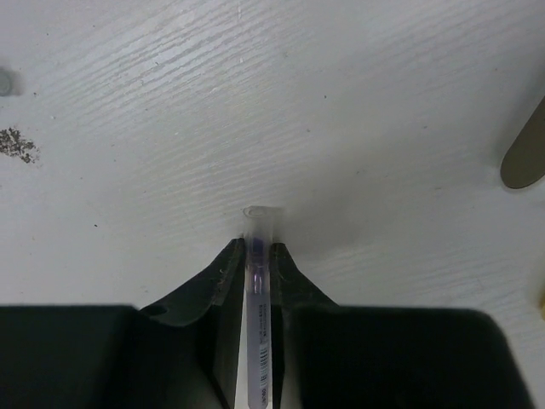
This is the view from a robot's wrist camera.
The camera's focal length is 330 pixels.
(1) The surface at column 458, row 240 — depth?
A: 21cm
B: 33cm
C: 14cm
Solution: C: 14cm
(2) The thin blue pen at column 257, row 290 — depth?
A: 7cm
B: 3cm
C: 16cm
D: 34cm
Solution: C: 16cm
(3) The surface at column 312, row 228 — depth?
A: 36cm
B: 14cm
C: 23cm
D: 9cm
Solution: B: 14cm
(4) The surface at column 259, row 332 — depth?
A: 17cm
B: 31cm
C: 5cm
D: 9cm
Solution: A: 17cm
